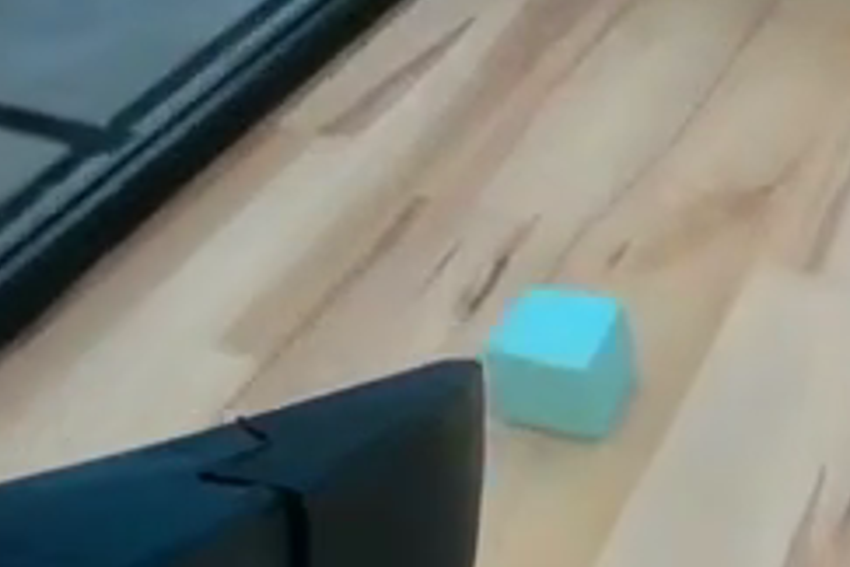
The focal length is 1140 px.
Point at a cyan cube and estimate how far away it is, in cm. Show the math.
Position in the image: (561, 358)
Edges: (485, 348), (633, 373)
Apparent size = √((633 - 485)² + (373 - 348)²) = 150 px
True size ≈ 4.4 cm
Depth = focal length × true size / apparent size = 1140 × 4.4 / 150 = 33.4 cm
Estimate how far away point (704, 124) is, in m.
0.437
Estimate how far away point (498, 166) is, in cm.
43.3
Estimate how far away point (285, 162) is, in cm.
45.3
